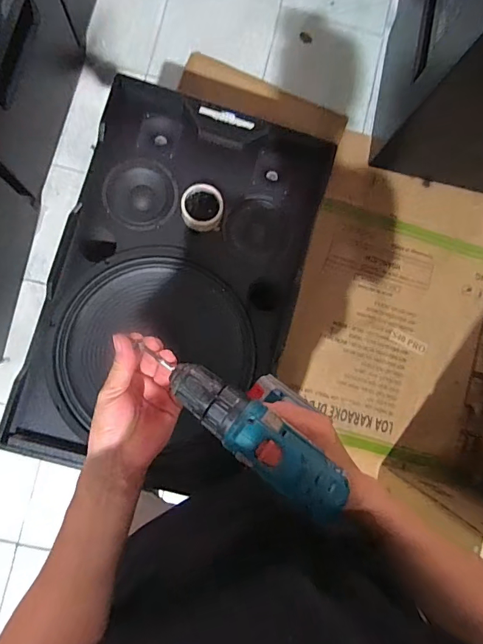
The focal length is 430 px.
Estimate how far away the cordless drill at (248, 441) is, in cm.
45.0
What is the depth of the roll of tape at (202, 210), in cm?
92.2
